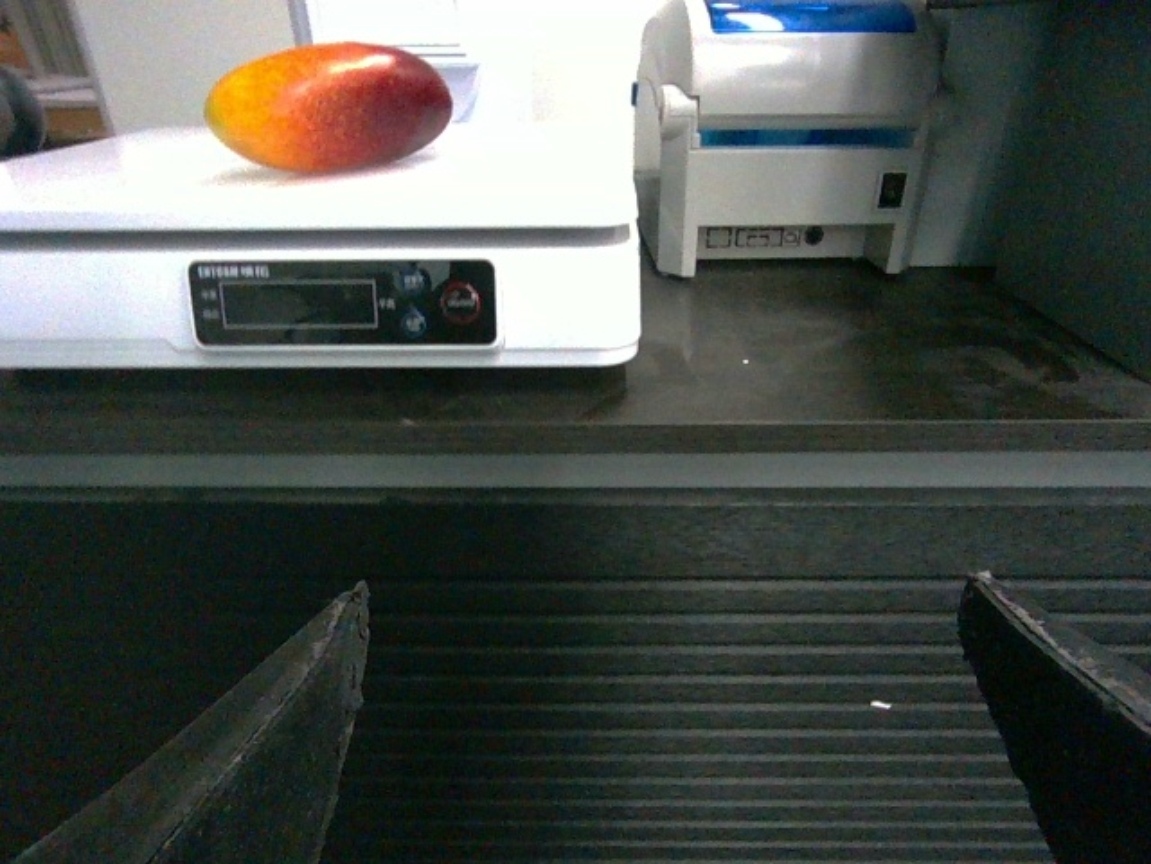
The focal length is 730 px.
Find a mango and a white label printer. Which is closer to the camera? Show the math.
Mango: at (330, 107), depth ≈ 33.8 cm
White label printer: at (803, 128), depth ≈ 44.7 cm
Compare the depths: 33.8 < 44.7
Closer: mango
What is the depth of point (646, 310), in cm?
44.8
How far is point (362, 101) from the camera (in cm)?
34.6
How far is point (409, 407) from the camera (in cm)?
32.8
